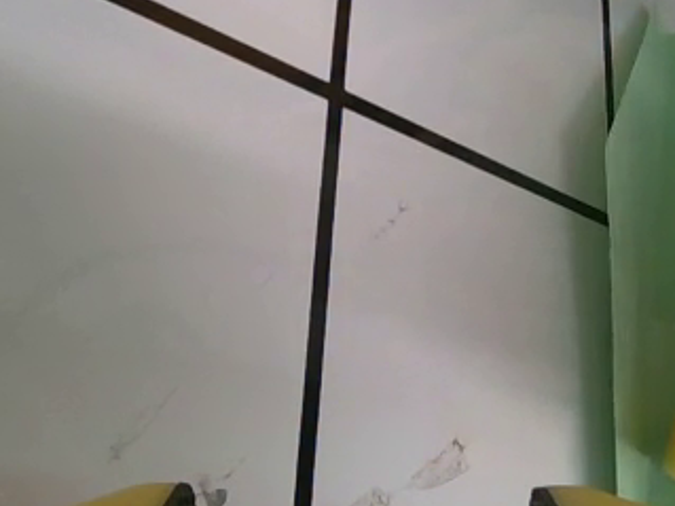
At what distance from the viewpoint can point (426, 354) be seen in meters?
0.174

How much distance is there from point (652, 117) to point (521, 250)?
8.1cm

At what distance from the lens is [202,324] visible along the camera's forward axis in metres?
0.141

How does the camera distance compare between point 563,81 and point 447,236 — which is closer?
point 447,236

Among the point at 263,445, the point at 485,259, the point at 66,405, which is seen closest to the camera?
the point at 66,405

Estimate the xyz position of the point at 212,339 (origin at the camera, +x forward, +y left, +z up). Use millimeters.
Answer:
(142, 21, -15)

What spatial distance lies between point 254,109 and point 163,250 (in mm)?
35

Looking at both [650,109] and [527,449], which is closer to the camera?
[527,449]

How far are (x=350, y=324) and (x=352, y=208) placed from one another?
24 mm

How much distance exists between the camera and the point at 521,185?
0.677 feet

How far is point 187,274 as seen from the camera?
0.464 ft

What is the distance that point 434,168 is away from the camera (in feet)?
0.612

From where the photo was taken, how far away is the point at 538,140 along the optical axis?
0.215 metres

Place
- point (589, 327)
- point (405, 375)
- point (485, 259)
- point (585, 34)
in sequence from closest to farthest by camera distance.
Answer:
point (405, 375), point (485, 259), point (589, 327), point (585, 34)

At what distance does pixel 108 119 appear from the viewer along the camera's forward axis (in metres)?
0.138

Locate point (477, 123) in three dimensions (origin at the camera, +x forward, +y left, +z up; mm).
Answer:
(200, -34, 31)

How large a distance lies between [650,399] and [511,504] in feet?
0.192

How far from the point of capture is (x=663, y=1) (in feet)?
0.911

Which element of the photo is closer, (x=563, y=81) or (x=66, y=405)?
(x=66, y=405)

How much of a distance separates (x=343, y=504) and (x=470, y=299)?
0.056m

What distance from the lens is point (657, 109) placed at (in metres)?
0.252

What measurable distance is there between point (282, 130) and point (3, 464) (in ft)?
0.253

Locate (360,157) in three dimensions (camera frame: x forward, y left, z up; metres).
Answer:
(0.172, -0.005, 0.020)
